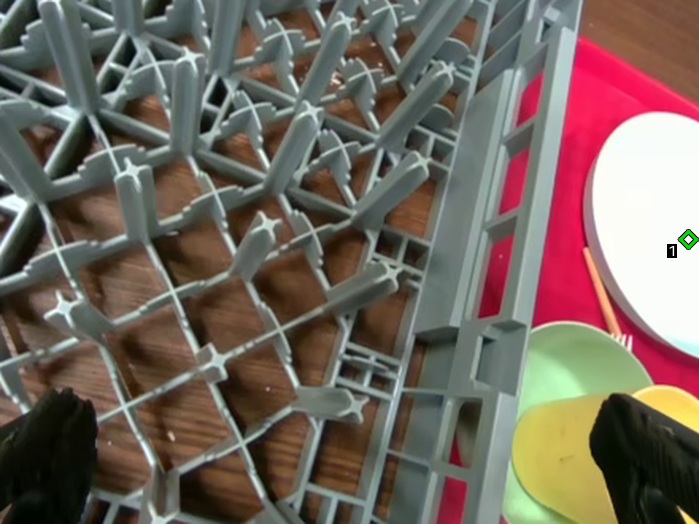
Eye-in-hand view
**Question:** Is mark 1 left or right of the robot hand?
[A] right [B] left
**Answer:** A

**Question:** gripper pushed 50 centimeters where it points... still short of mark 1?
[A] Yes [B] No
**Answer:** B

